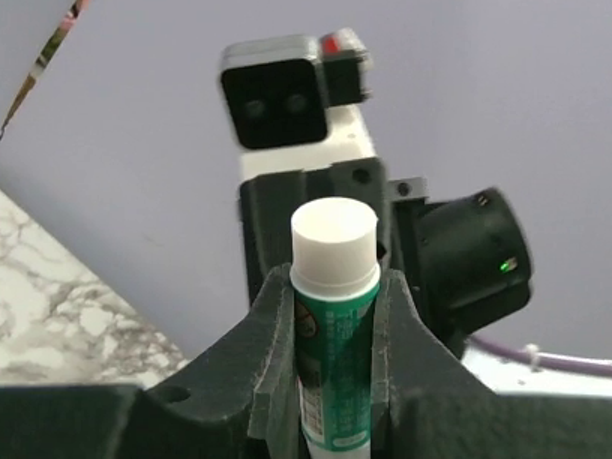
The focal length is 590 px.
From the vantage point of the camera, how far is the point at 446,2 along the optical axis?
0.689 meters

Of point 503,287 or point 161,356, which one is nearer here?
point 503,287

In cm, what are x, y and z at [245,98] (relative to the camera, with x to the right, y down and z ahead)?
(-2.4, -5.4, 24.3)

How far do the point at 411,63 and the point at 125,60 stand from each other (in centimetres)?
39.2

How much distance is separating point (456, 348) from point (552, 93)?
0.471 m

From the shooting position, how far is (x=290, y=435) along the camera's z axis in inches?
3.83

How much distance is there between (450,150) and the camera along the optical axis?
72.5cm

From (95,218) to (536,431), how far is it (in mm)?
911

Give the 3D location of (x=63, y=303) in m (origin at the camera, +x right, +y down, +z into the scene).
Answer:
(-0.301, 0.092, 0.772)

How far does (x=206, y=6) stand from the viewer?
77.4 centimetres

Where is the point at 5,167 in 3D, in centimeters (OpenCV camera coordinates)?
(-44.1, -9.3, 91.0)

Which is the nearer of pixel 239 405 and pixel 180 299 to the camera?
pixel 239 405

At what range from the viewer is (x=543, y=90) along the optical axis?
26.72 inches

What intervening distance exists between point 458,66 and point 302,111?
1.690 ft

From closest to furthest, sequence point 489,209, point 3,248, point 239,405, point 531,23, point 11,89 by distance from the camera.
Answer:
1. point 239,405
2. point 489,209
3. point 531,23
4. point 3,248
5. point 11,89

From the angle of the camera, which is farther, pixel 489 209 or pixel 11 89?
pixel 11 89

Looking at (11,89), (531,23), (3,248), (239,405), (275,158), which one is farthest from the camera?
(11,89)

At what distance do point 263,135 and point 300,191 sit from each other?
0.037 metres

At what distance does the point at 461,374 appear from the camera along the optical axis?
8.0 cm

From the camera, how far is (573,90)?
66.9 cm

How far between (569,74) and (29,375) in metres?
0.691

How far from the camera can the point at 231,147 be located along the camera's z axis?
0.805m

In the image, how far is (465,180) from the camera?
72.8cm
